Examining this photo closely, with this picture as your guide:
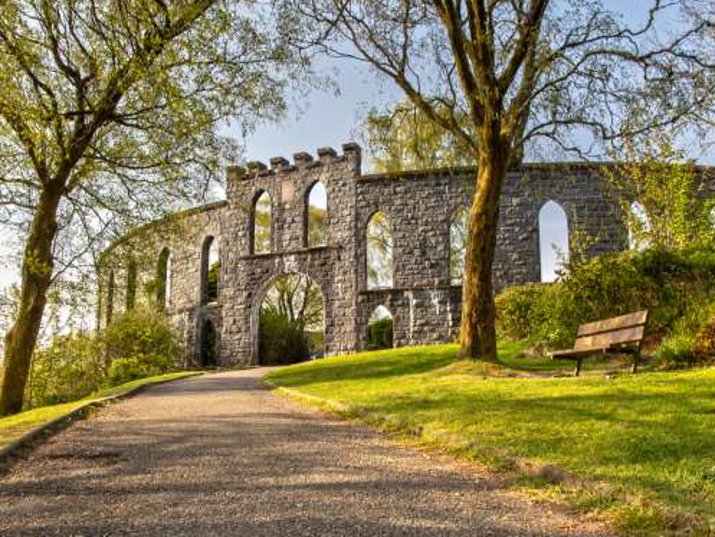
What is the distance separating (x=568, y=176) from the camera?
858 inches

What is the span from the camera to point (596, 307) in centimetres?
1302

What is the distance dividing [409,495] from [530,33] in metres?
9.35

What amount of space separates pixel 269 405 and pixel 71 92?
749 cm

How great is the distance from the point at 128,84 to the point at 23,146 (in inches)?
88.1

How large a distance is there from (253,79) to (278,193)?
40.4 feet

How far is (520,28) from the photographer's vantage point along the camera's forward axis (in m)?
11.5

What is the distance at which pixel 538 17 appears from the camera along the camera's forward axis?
38.1ft

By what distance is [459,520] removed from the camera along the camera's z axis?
3778 mm

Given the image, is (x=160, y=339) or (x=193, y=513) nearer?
(x=193, y=513)

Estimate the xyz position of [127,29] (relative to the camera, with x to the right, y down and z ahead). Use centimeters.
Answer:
(-379, -394, 1149)

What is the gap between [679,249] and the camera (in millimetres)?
12586

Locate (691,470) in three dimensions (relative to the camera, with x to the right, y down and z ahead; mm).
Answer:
(2066, 1247, 4150)

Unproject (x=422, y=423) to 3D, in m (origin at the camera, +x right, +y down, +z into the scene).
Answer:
(0.64, 1.54, 6.76)

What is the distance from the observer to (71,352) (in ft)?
64.6

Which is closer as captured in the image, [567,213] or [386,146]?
[386,146]

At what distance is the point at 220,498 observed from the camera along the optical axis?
442 cm

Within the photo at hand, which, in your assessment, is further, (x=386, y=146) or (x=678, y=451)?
(x=386, y=146)

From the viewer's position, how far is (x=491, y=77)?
11.6 m

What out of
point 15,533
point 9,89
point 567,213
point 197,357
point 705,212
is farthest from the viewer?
point 197,357

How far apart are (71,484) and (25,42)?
9337mm

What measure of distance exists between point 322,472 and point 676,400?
11.6 feet

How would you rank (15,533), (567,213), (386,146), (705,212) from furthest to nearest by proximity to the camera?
(567,213) > (386,146) > (705,212) > (15,533)
